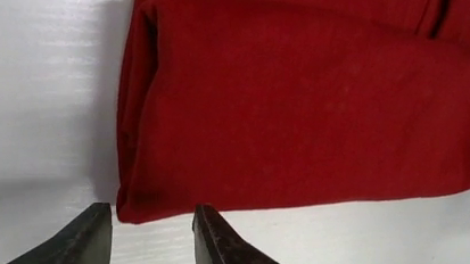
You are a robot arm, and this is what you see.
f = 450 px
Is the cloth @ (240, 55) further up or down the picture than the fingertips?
up
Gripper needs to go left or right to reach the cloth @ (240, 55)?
right
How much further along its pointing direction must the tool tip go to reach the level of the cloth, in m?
0.050m
